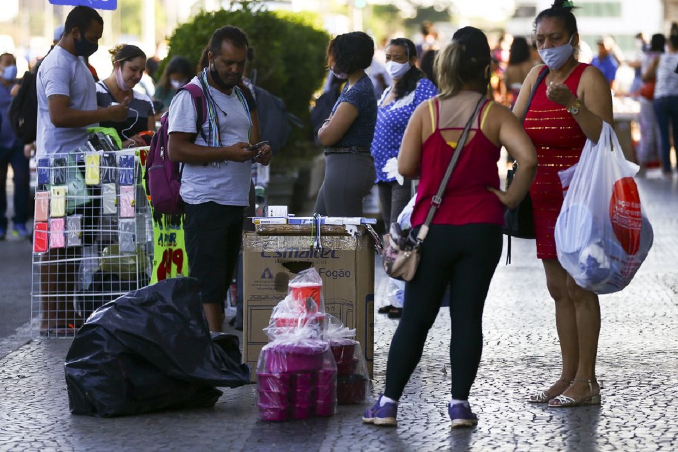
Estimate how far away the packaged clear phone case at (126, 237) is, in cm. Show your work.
Opposite edges: (126, 218), (126, 252)
Actual size ≈ 21.9 cm
Size in the image = 252 − 218 = 34 px
Focal length ≈ 2110 px
Depth = focal length × actual size ÷ size in the image = 2110 × 21.9 ÷ 34 = 1359.1 cm
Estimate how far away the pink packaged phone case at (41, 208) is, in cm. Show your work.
Opposite edges: (42, 191), (41, 221)
Actual size ≈ 19.5 cm
Size in the image = √((42 − 41)² + (221 − 191)²) = 30 px
Depth = focal length × actual size ÷ size in the image = 2110 × 19.5 ÷ 30 = 1371.5 cm
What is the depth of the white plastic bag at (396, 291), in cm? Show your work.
Opposite edges: (397, 279), (394, 307)
Actual size ≈ 19.7 cm
Size in the image = √((397 − 394)² + (307 − 279)²) = 28 px
Depth = focal length × actual size ÷ size in the image = 2110 × 19.7 ÷ 28 = 1484.5 cm
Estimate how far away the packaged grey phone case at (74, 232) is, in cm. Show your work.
Opposite edges: (73, 214), (74, 246)
Actual size ≈ 20.2 cm
Size in the image = √((74 − 73)² + (246 − 214)²) = 32 px
Depth = focal length × actual size ÷ size in the image = 2110 × 20.2 ÷ 32 = 1331.9 cm
